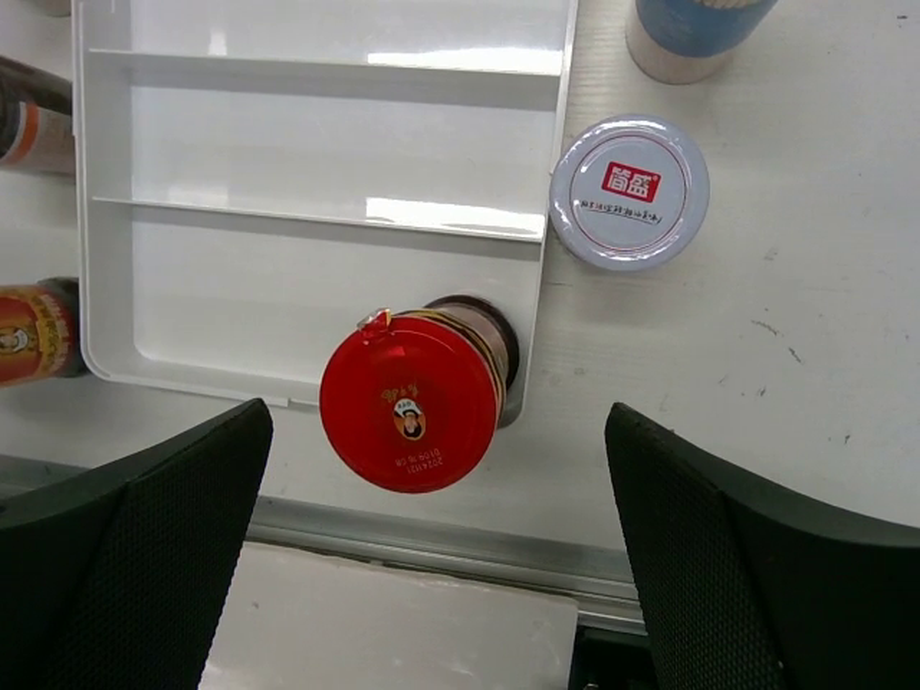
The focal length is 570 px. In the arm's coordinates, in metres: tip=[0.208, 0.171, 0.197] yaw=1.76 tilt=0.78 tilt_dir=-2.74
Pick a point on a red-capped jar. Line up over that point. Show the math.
Red-capped jar: pixel (413, 388)
Going straight down, the gripper lands at: (468, 385)
Offset right in the picture ≈ -0.020 m
Offset up in the picture ≈ -0.001 m
Picture right, in the arm's axes = (cos(yaw), sin(yaw)) = (cos(1.76), sin(1.76)) = (-0.188, 0.982)
Picture up, in the arm's axes = (-sin(yaw), cos(yaw)) = (-0.982, -0.188)
Move = offset right · picture right + offset up · picture up = -0.020 · (-0.188, 0.982) + (-0.001) · (-0.982, -0.188) = (0.005, -0.019) m
New position = tip + move = (0.208, 0.171) + (0.005, -0.019) = (0.213, 0.152) m
Distance to move = √(0.005² + (-0.019)²) = 0.01965 m
Lined up already (within 0.02 m)? 0.01965 < 0.02, so yes
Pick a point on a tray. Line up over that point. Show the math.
Tray: pixel (302, 166)
Going straight down, the gripper lands at: (468, 385)
Offset right in the picture ≈ -0.126 m
Offset up in the picture ≈ 0.102 m
Picture right, in the arm's axes = (cos(yaw), sin(yaw)) = (cos(1.76), sin(1.76)) = (-0.188, 0.982)
Picture up, in the arm's axes = (-sin(yaw), cos(yaw)) = (-0.982, -0.188)
Move = offset right · picture right + offset up · picture up = -0.126 · (-0.188, 0.982) + 0.102 · (-0.982, -0.188) = (-0.076, -0.143) m
New position = tip + move = (0.208, 0.171) + (-0.076, -0.143) = (0.132, 0.028) m
Distance to move = √((-0.076)² + (-0.143)²) = 0.162 m
Lined up already (within 0.02 m)? 0.162 ≥ 0.02, so no
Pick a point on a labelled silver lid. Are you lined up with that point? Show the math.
Labelled silver lid: pixel (630, 183)
Going straight down, the gripper lands at: (468, 385)
Offset right in the picture ≈ 0.054 m
Offset up in the picture ≈ 0.074 m
Picture right, in the arm's axes = (cos(yaw), sin(yaw)) = (cos(1.76), sin(1.76)) = (-0.188, 0.982)
Picture up, in the arm's axes = (-sin(yaw), cos(yaw)) = (-0.982, -0.188)
Move = offset right · picture right + offset up · picture up = 0.054 · (-0.188, 0.982) + 0.074 · (-0.982, -0.188) = (-0.083, 0.039) m
New position = tip + move = (0.208, 0.171) + (-0.083, 0.039) = (0.125, 0.210) m
Distance to move = √((-0.083)² + 0.039²) = 0.092 m
Lined up (within 0.02 m)? 0.092 ≥ 0.02, so no
